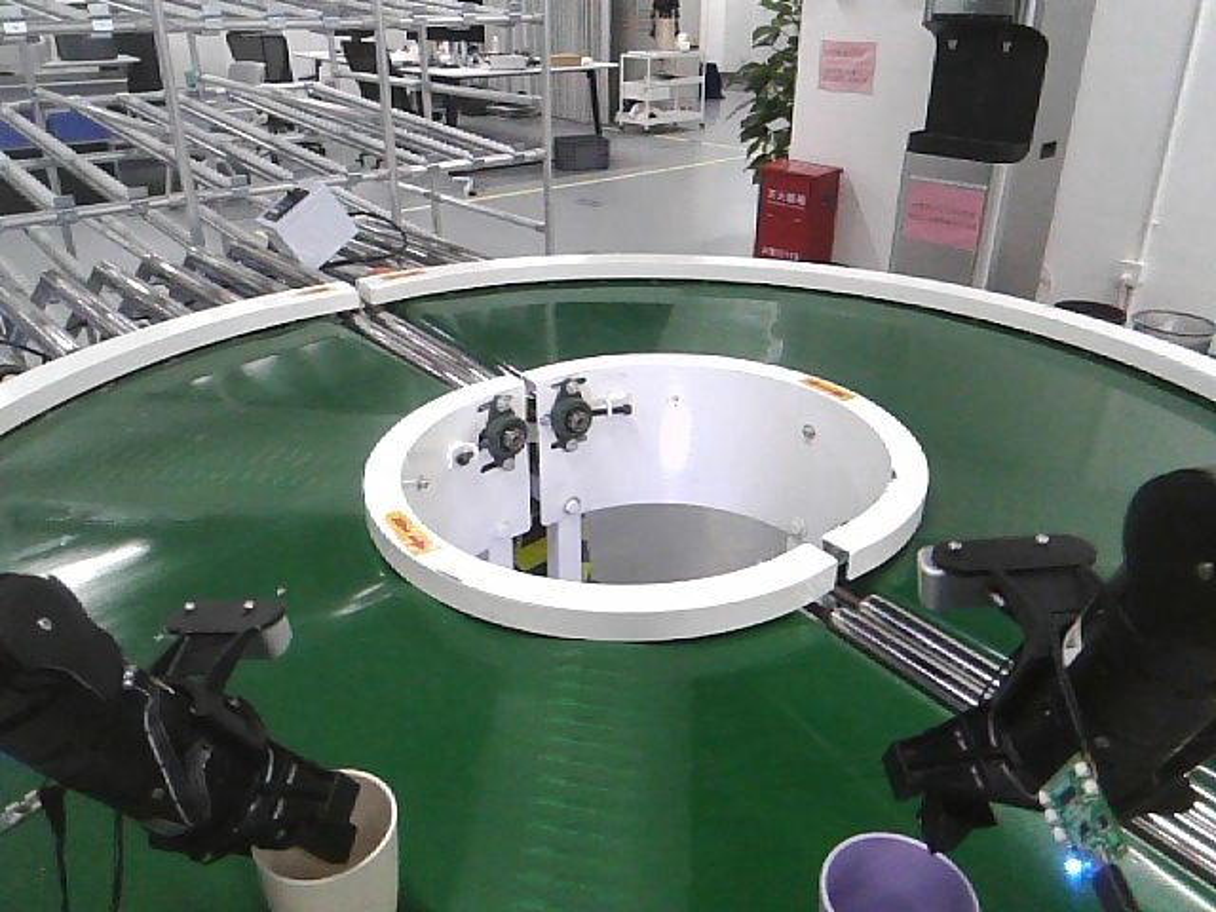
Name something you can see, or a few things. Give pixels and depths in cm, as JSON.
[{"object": "white inner conveyor ring", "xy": [616, 496], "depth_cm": 140.2}, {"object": "green circular conveyor belt", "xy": [1023, 430], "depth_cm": 123.8}, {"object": "black water dispenser", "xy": [968, 208], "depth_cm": 332.0}, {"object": "metal roller rack", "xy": [183, 162], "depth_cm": 226.3}, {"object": "white outer conveyor rim", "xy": [29, 388], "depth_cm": 124.1}, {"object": "steel conveyor rollers", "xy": [964, 673], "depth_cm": 80.7}]
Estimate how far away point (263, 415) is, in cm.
126.2
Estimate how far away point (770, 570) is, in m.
0.85
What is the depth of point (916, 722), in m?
0.74
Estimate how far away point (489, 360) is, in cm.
145.1
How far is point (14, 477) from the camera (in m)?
1.09
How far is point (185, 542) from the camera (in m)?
0.98
